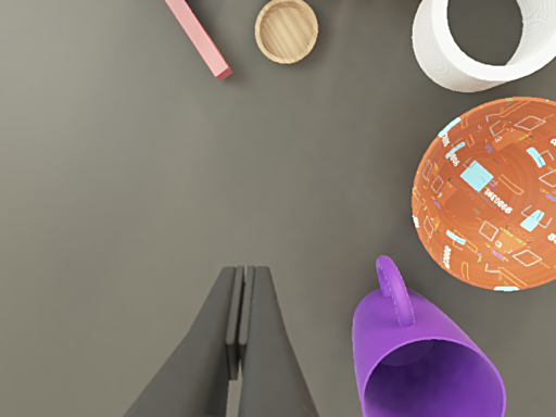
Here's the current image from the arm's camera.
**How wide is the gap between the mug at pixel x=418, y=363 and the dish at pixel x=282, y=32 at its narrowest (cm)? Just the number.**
16.8

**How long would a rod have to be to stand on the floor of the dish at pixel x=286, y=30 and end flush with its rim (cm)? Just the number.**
0.9

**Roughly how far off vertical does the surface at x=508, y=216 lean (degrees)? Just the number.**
48

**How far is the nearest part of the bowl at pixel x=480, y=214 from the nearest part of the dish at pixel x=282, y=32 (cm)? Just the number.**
12.0

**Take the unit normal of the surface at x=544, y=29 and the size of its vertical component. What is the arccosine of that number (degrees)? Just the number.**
90

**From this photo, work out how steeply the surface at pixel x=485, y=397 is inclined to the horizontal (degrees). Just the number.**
89

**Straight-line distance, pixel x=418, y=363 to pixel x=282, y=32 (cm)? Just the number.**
30.9

